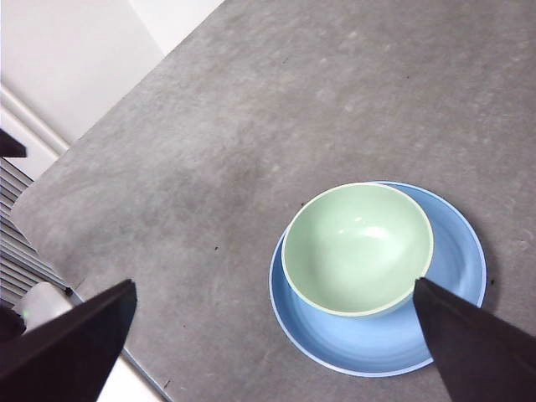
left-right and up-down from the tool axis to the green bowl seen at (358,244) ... 87 millimetres right, 116 millimetres down.
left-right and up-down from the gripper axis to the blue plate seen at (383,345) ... 95 millimetres right, 167 millimetres down.
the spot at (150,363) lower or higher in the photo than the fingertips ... Lower.
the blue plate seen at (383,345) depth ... 332 millimetres.
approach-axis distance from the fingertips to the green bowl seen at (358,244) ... 249 millimetres.
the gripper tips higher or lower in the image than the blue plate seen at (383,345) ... Higher.
